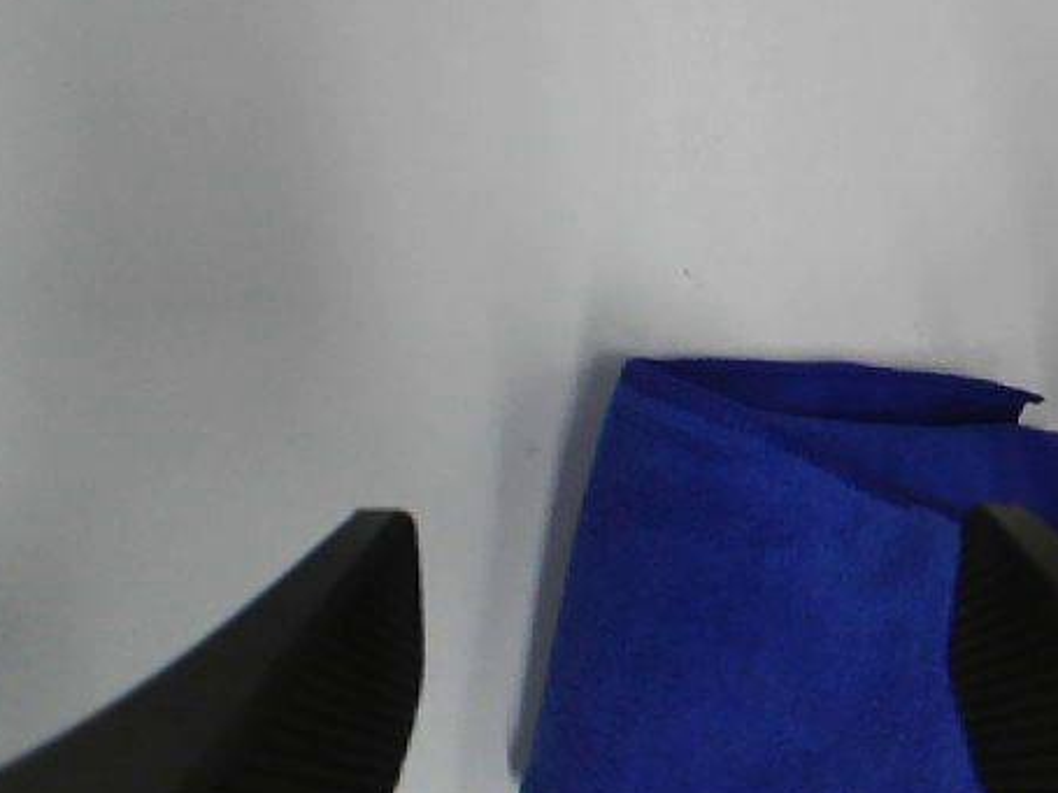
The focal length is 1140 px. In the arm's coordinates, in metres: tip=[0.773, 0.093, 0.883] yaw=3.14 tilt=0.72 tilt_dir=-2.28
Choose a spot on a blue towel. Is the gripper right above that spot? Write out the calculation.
Blue towel: at (749, 724)
Spot straight below the gripper: (318, 524)
Offset right in the image ≈ 0.086 m
Offset up in the image ≈ -0.043 m
Image right, in the arm's axes = (cos(yaw), sin(yaw)) = (cos(3.14), sin(3.14)) = (-1.000, 0.002)
Image up, in the arm's axes = (-sin(yaw), cos(yaw)) = (-0.002, -1.000)
Move = offset right * image right + offset up * image up = 0.086 * (-1.000, 0.002) + (-0.043) * (-0.002, -1.000) = (-0.086, 0.043) m
Target = tip + move = (0.773, 0.093) + (-0.086, 0.043) = (0.687, 0.136) m
Length of the move = sqrt((-0.086)^2 + 0.043^2) = 0.096 m
Lined up (within 0.02 m)? 0.096 >= 0.02, so no
